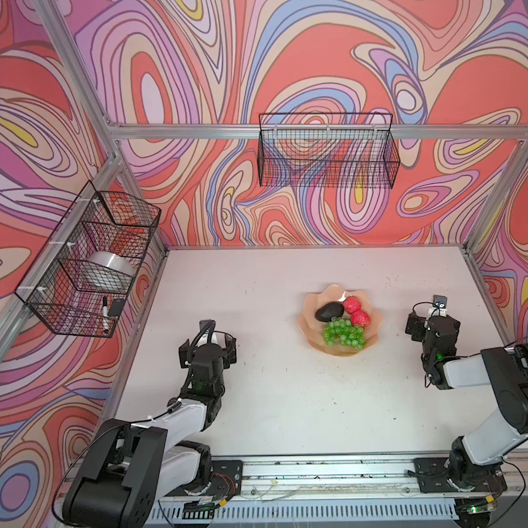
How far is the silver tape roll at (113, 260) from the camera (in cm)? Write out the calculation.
Edges: (91, 253), (135, 268)
Real size ~ 10.6 cm
Size in pixels = sqrt((135 - 91)**2 + (268 - 253)**2) = 46 px
Focal length ~ 320 px
Distance from the camera = focal length * real size / size in pixels = 320 * 10.6 / 46 = 73.7 cm
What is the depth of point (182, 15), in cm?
74.2
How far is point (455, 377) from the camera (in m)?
0.679
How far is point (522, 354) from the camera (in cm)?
55.5
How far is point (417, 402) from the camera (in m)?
0.867
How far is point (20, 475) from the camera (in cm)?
63.0
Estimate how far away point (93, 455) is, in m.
0.435
